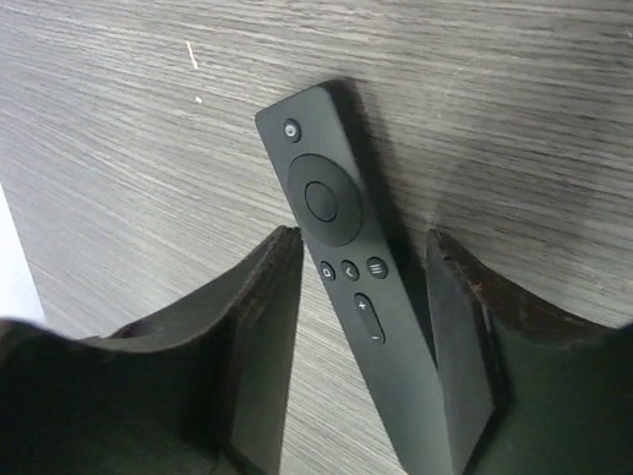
gripper advance to level with the remote at pixel (x=314, y=132) (cm) = 2.5
the remote at pixel (x=314, y=132) L-R distance from jaws (cm; count right as positive) = -1.5
